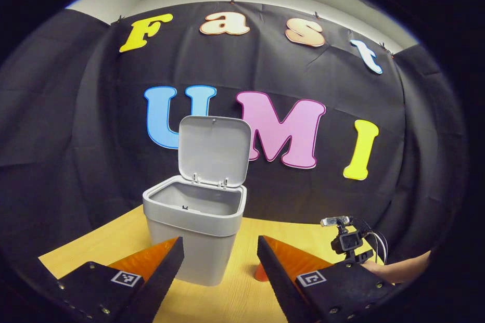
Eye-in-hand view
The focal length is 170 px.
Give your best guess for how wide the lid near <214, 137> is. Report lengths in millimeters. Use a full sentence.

Measured across, the lid near <214, 137> comes to 195 mm.

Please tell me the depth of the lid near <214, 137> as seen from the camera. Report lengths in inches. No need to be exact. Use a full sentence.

From the viewpoint of this photo, the lid near <214, 137> is 17 in away.

